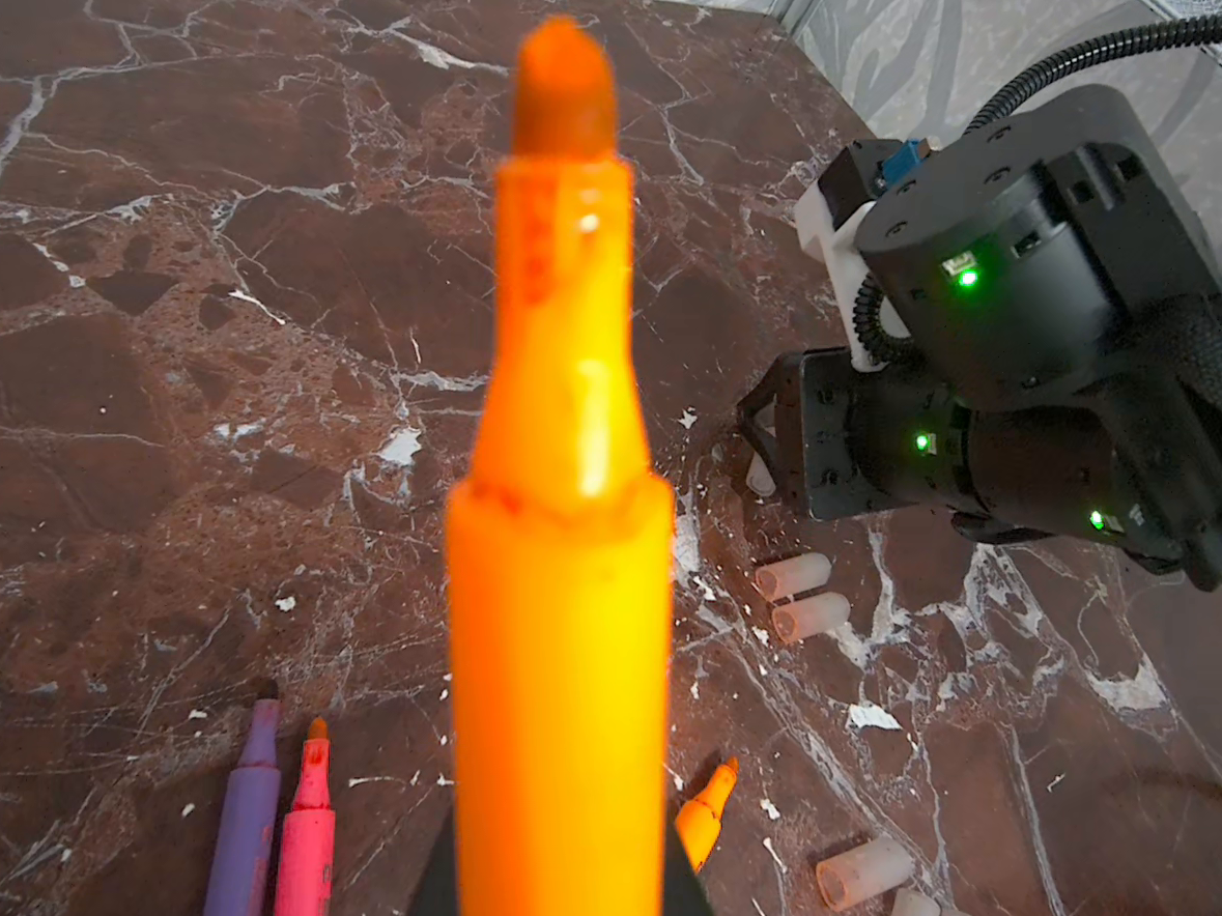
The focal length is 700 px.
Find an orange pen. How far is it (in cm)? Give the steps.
Position in the image: (598, 745)
Opposite edges: (447, 522), (673, 522)
Apparent size = 673 - 447 = 226 px
True size ≈ 1.5 cm
Distance from the camera = focal length * true size / apparent size = 700 * 1.5 / 226 = 4.6 cm
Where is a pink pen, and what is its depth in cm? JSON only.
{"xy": [308, 839], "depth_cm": 20.7}
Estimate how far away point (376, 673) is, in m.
0.253
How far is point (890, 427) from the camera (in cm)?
27.4
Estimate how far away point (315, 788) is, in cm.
21.8
